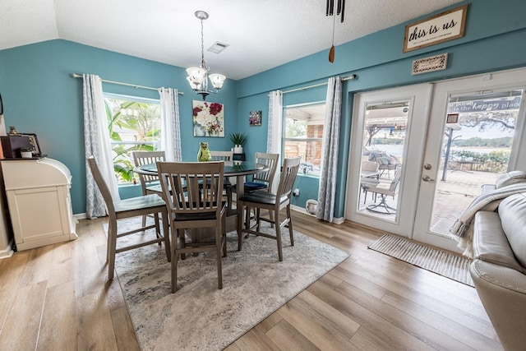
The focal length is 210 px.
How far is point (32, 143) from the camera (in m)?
2.652
